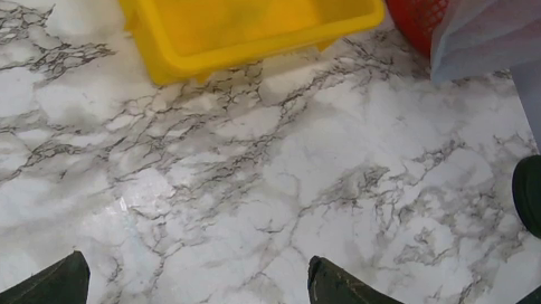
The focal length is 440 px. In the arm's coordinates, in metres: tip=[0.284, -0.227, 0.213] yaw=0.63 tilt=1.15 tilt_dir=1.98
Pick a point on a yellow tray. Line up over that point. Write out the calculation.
Yellow tray: at (210, 6)
Going straight down, the gripper lands at: (89, 292)
Error right in the image ≈ 0.093 m
Error up in the image ≈ 0.265 m
Image right, in the arm's axes = (cos(yaw), sin(yaw)) = (cos(0.63), sin(0.63)) = (0.808, 0.589)
Image up, in the arm's axes = (-sin(yaw), cos(yaw)) = (-0.589, 0.808)
Move = error right * image right + error up * image up = 0.093 * (0.808, 0.589) + 0.265 * (-0.589, 0.808) = (-0.081, 0.269) m
Goal = tip + move = (0.284, -0.227) + (-0.081, 0.269) = (0.203, 0.042) m
Distance to move = sqrt((-0.081)^2 + 0.269^2) = 0.281 m
Lined up already (within 0.02 m)? 0.281 >= 0.02, so no
